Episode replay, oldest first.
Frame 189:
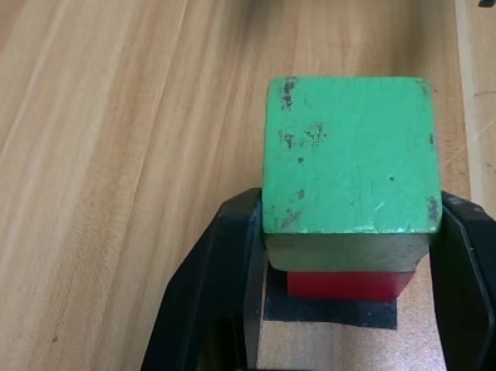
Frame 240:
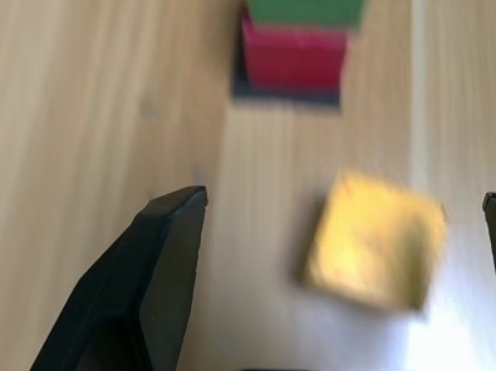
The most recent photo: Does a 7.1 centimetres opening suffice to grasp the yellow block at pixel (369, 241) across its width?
yes

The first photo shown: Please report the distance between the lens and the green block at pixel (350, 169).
11 centimetres

